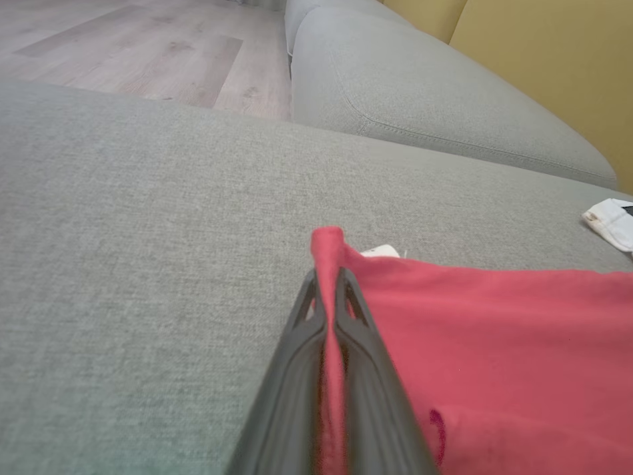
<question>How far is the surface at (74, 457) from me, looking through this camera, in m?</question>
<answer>0.078 m</answer>
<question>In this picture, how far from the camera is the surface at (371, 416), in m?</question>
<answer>0.060 m</answer>
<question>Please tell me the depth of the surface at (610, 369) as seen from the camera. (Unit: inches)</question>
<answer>4.9 in</answer>
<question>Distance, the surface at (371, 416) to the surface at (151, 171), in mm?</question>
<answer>163 mm</answer>
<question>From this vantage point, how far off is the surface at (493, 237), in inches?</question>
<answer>7.4 in</answer>
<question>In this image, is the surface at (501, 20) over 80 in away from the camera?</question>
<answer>nope</answer>
